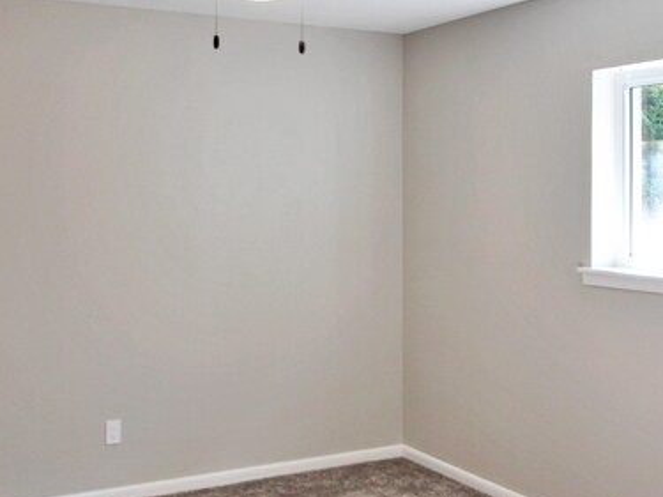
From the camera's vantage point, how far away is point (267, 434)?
4623 mm

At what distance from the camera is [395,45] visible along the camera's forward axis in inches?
192

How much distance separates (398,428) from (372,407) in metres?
0.21

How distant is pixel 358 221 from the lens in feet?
15.8

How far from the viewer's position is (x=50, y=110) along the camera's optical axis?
4.13m

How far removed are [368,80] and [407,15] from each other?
57 cm

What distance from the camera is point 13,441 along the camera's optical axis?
410 centimetres

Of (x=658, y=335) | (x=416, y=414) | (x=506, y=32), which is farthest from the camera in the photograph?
(x=416, y=414)

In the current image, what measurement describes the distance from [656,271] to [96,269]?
2.45 meters

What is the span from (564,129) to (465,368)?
1.32m

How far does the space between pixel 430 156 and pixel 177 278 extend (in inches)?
55.5

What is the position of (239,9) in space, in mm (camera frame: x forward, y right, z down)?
(4280, -416, -1093)

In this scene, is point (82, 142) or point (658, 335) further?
point (82, 142)

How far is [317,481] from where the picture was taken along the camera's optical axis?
14.8 ft

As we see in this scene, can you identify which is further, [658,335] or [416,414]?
[416,414]

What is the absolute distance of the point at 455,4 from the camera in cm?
403

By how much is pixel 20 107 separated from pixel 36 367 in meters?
1.14

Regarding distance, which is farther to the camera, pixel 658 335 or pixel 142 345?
pixel 142 345

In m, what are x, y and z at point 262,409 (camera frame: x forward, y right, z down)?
(4.61, -0.35, 0.82)

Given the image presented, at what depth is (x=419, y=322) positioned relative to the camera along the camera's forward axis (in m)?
4.80

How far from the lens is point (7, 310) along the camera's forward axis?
13.4ft

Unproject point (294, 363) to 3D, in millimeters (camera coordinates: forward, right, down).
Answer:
(4683, -189, 592)

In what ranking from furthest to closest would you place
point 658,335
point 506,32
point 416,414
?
point 416,414 → point 506,32 → point 658,335
